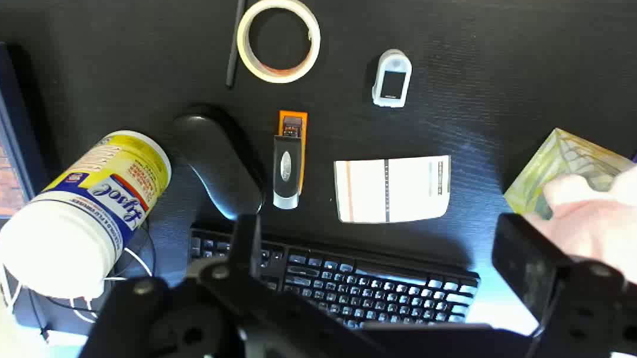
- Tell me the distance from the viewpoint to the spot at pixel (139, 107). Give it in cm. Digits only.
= 56
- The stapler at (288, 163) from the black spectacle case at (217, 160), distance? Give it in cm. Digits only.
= 10
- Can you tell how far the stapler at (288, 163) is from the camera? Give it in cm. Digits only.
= 50
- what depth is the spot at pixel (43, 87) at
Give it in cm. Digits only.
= 55
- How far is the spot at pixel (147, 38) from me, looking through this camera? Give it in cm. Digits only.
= 52
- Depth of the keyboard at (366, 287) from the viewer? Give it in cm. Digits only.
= 66
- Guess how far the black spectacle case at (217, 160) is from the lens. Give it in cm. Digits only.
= 55
